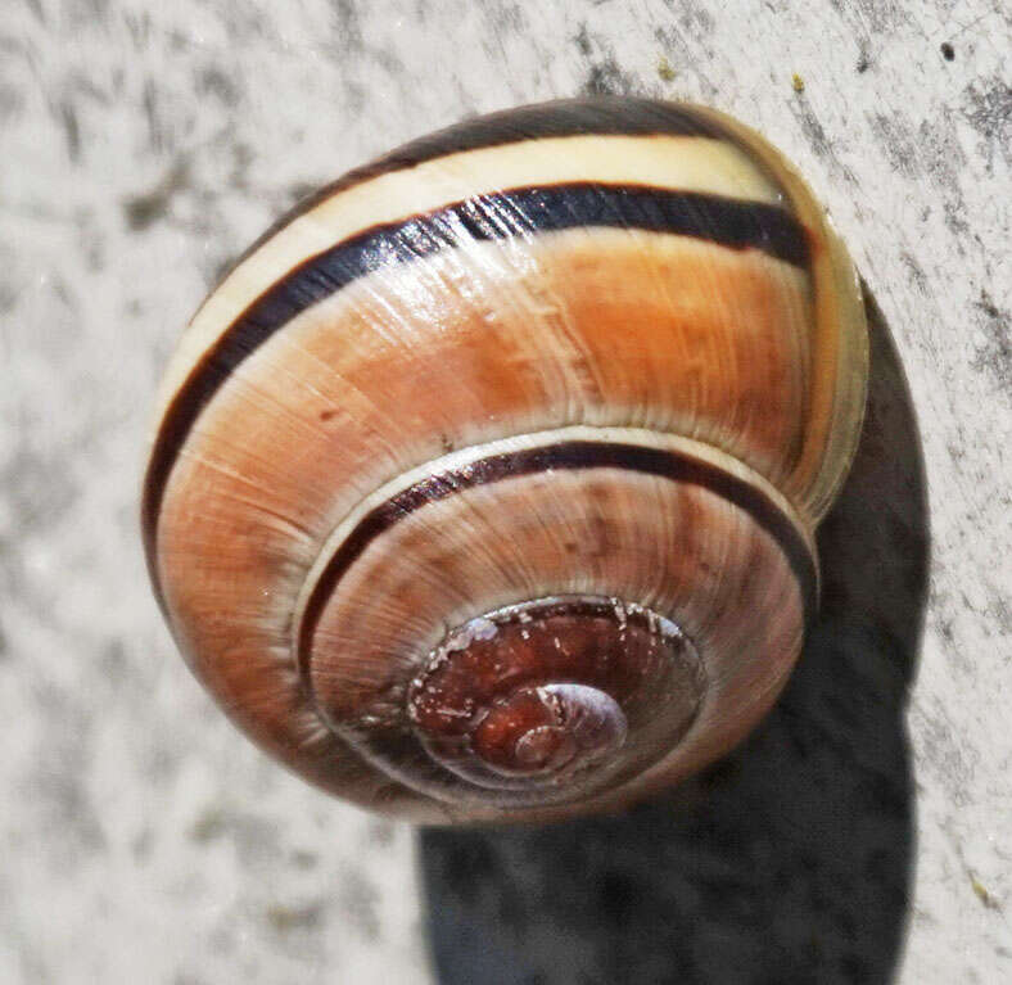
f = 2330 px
Quick check: width of the snail shell at [513, 459]? A rough figure will do.
approximately 2 cm
From this vantage point, how far off is the snail shell at [513, 459]? A rough figure will do.
approximately 6 cm
